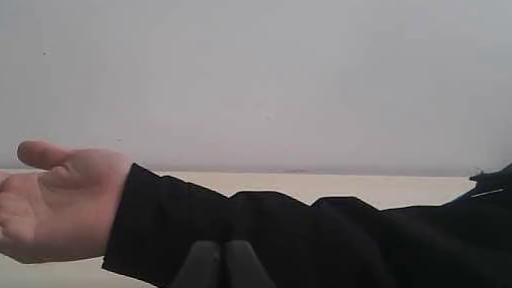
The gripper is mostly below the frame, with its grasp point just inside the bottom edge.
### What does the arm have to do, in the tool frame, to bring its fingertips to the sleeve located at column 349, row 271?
81 mm to the right, 109 mm down and 156 mm forward

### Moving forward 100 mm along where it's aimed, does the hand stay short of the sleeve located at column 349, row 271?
yes

